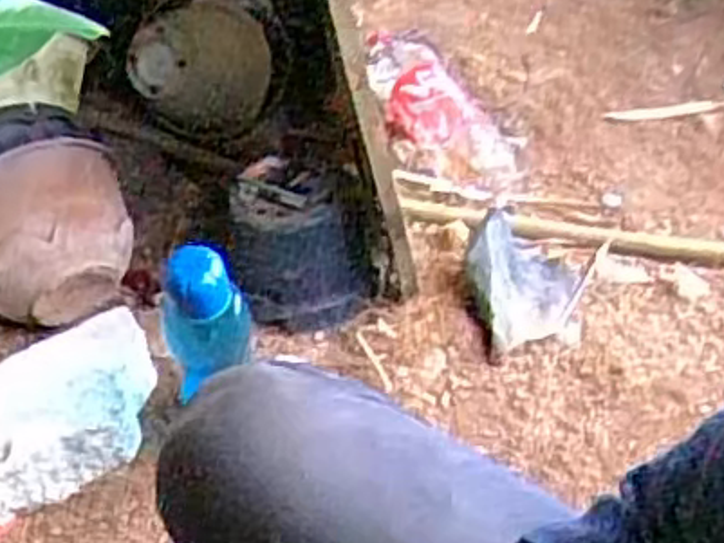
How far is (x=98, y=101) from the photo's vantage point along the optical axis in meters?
1.268

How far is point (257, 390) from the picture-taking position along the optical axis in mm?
529

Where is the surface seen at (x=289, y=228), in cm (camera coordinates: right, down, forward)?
(-7.3, -4.4, 109.0)

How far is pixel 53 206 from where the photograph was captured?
108.1 centimetres

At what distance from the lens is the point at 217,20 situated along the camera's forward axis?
1.329 metres

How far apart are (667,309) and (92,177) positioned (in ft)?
2.025

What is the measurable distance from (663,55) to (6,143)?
0.829m

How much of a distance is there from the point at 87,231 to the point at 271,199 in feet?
0.639

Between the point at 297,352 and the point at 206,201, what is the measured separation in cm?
36.2

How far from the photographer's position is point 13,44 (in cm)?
49.1

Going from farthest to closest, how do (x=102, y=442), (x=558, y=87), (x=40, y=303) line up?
(x=558, y=87) → (x=40, y=303) → (x=102, y=442)

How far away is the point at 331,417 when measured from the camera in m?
0.522

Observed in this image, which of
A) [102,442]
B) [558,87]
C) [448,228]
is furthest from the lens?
[558,87]

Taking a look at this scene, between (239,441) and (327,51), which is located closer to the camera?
(239,441)

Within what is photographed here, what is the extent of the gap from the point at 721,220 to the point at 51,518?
2.574ft

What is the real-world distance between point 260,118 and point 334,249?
1.187ft

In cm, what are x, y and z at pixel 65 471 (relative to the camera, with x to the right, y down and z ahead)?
(-27.6, 18.7, 99.8)

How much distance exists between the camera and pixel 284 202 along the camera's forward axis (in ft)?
3.584

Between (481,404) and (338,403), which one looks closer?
(338,403)

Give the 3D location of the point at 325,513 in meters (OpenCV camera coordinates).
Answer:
(-0.016, 0.108, 0.485)

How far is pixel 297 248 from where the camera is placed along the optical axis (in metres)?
1.098

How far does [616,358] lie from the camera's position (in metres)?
1.112

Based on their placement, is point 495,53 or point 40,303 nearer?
point 40,303
